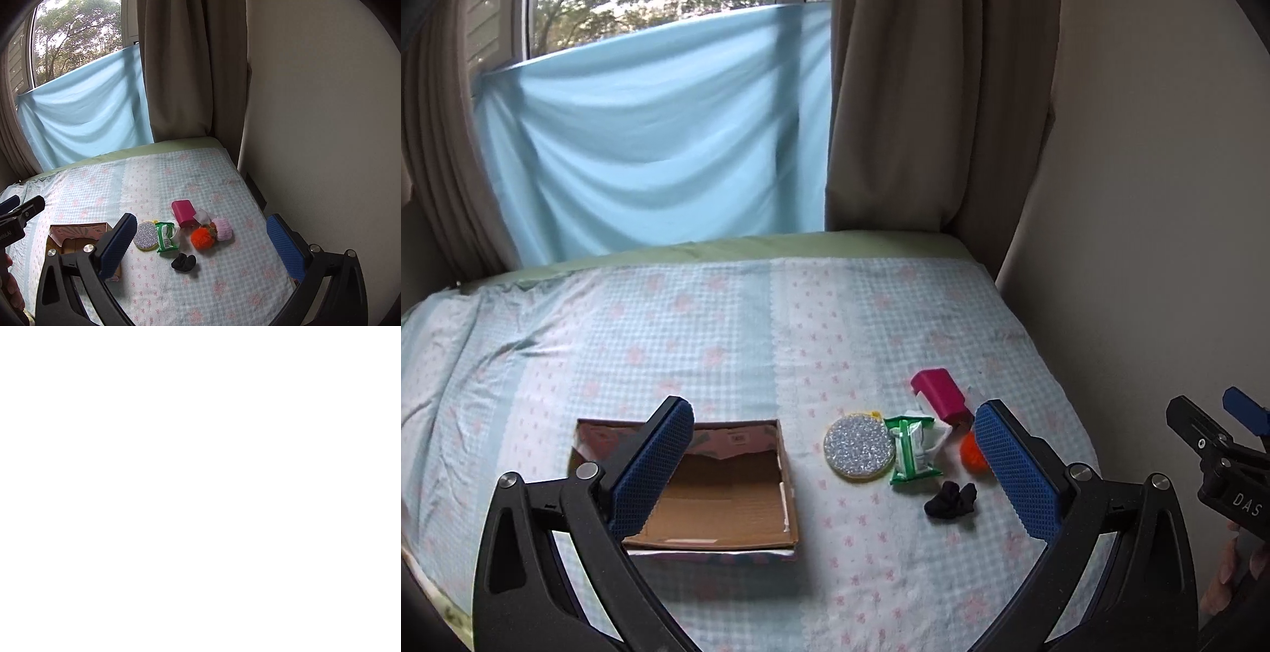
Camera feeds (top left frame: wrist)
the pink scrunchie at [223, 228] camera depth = 46.6 centimetres.
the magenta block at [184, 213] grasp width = 7.3 centimetres.
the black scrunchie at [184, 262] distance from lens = 39.7 centimetres.
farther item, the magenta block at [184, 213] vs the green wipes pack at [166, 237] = The magenta block.
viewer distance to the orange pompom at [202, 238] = 43.5 centimetres.
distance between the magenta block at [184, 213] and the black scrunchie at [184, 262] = 17.0 centimetres.
